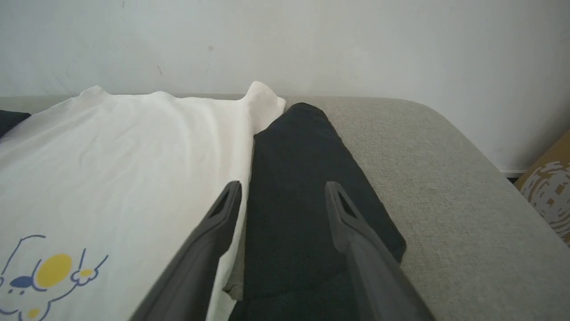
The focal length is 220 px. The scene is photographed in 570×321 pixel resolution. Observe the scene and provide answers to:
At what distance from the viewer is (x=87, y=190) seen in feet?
0.636

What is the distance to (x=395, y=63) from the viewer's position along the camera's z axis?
1.536ft

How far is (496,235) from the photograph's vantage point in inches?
7.49

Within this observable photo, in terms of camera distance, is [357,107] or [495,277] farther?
[357,107]

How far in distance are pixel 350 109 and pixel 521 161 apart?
27.86 inches

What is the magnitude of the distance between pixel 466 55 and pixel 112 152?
64.8 cm

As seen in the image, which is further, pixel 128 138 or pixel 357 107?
pixel 357 107

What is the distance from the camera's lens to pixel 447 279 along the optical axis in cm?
15.8

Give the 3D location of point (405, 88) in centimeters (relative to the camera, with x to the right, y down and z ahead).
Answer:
(28.5, -16.5, 50.5)

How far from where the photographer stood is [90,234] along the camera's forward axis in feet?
0.542

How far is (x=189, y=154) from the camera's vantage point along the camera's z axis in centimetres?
23.4

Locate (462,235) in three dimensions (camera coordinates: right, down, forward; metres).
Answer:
(0.157, 0.066, 0.186)

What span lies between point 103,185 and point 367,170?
259mm

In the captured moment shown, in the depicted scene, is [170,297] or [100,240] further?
[100,240]

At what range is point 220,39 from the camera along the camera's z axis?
1.458ft

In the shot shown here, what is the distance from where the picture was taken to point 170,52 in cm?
46.4

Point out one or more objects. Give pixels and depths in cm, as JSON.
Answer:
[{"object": "grey cloth-topped desk", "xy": [445, 178], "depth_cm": 23.9}, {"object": "pale wall", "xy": [311, 40], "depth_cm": 44.2}]

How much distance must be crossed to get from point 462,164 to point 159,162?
1.147ft
